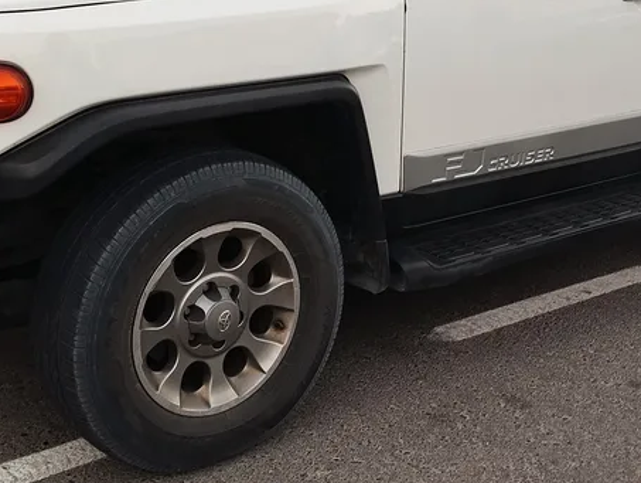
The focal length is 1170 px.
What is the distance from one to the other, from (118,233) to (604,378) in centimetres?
180

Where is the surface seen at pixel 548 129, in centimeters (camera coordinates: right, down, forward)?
(75, -37, 381)

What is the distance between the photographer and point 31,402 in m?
3.60

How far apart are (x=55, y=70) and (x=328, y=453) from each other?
1.35 metres

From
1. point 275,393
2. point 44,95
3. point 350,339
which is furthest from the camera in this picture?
point 350,339

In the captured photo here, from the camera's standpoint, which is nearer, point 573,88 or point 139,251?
point 139,251

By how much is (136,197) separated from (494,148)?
1268 millimetres

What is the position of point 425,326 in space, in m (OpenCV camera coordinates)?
(0.38, 0.30, 4.24)

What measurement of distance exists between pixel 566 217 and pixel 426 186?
708mm

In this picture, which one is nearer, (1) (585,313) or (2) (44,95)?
(2) (44,95)

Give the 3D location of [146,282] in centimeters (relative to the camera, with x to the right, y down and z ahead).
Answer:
(-44, 10, 298)

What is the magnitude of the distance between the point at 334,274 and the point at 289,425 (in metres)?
0.52

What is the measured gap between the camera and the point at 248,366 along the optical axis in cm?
332

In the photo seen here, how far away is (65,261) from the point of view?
294 centimetres

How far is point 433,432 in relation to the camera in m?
3.50

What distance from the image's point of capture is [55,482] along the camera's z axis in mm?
3175

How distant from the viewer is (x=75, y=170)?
3101 mm

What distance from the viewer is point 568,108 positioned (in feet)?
12.6

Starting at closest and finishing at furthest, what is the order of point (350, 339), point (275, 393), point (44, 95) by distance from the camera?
point (44, 95) < point (275, 393) < point (350, 339)

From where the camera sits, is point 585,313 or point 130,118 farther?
point 585,313

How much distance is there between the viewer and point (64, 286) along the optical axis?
2923 mm

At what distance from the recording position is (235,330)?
10.5 ft

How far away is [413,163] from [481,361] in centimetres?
84
